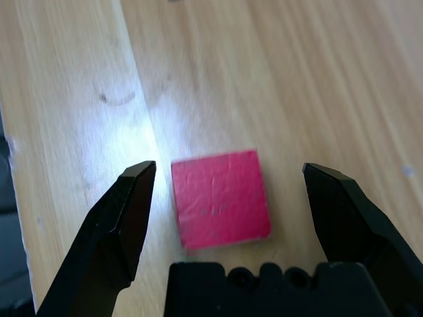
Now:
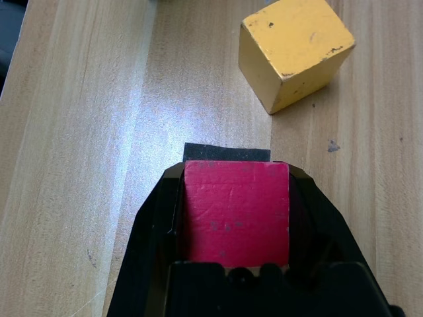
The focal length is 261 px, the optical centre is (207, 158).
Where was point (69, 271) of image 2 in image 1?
[97, 48]
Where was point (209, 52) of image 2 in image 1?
out of view
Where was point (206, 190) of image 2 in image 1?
moved
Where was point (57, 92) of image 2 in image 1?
out of view
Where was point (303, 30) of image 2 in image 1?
out of view
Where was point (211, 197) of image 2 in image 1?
moved
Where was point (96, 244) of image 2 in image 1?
[110, 24]
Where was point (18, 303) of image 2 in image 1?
[66, 84]
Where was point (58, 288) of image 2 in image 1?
[94, 62]
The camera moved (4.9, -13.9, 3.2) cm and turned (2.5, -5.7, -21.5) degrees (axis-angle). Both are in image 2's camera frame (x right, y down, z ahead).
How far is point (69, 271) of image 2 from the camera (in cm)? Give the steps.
In image 1: (97, 48)
Lens distortion: small
With the camera's turn undone = (97, 48) rotated by (-2.5, 5.7, 21.5) degrees = (171, 38)
Parallax in y = 38 - 271 = -233 px
Pixels from centre = 38 - 158 = -120 px
Depth = (focal length * move down - pixels from centre * move ahead) / parallax = (261 * (-13.9) - (-120) * 3.2) / (-233) = (-3627.9 - (-384)) / (-233) = -3243.9 / (-233) = 13.9 cm
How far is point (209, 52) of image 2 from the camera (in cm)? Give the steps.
In image 1: out of view, so can't triangulate
Depth by eye: about 16.8 cm
